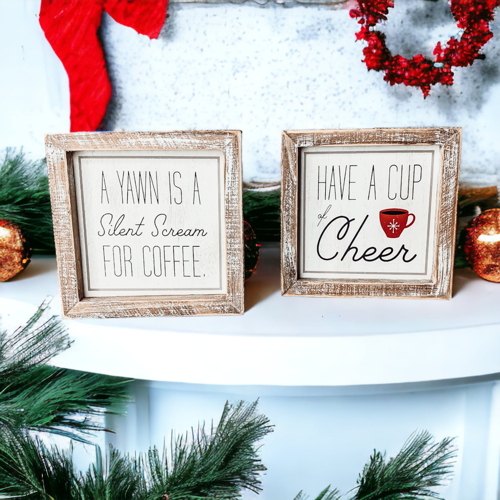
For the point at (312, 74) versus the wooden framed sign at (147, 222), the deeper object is the point at (312, 74).
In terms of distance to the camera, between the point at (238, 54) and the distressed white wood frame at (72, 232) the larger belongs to the point at (238, 54).
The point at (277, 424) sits 0.674 m from the camera.
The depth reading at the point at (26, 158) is 0.775 m.
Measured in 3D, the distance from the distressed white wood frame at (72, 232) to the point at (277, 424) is 0.280 m.
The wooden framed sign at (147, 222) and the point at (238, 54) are 0.244 m apart.
